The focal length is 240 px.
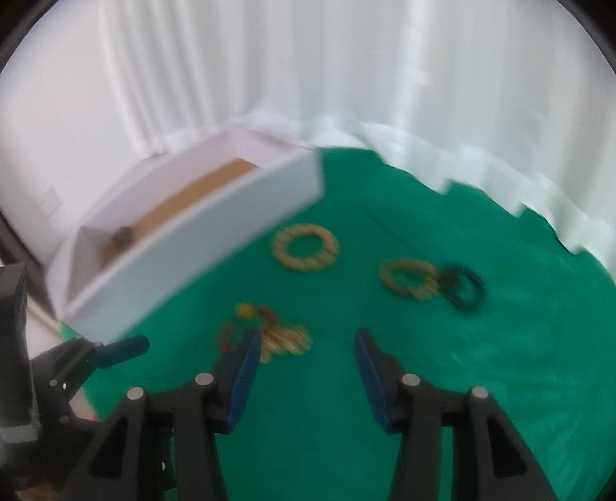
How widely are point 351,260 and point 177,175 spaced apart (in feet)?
1.524

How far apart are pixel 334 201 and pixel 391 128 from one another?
214 millimetres

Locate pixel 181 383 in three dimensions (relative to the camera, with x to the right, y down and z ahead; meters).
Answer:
(-0.156, 0.160, 0.233)

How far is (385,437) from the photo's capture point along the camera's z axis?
175 mm

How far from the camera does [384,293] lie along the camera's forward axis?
29.1 cm

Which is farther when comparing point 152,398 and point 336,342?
point 336,342

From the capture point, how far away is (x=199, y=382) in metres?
0.069

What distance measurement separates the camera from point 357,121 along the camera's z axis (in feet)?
1.594

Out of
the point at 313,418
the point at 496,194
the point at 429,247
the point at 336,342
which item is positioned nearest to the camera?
the point at 313,418

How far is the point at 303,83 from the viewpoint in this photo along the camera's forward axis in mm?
446

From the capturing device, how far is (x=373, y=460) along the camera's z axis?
0.160 metres

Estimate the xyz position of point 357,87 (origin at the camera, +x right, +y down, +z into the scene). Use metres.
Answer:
(0.106, -0.354, 0.429)

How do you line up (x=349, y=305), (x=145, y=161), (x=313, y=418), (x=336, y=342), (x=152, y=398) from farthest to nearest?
(x=145, y=161)
(x=349, y=305)
(x=336, y=342)
(x=313, y=418)
(x=152, y=398)

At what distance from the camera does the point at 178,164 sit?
1.640 feet

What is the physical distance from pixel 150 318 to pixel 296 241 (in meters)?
0.260

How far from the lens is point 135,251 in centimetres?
25.9

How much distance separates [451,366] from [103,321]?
46.9 cm

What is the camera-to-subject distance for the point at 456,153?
0.354 meters

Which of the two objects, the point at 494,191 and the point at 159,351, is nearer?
the point at 159,351

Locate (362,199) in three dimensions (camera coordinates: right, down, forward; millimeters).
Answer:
(96, -91, 421)

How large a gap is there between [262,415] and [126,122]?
116.3 centimetres

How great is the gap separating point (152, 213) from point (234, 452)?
529 mm

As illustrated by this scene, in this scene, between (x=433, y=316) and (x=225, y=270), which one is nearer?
(x=433, y=316)
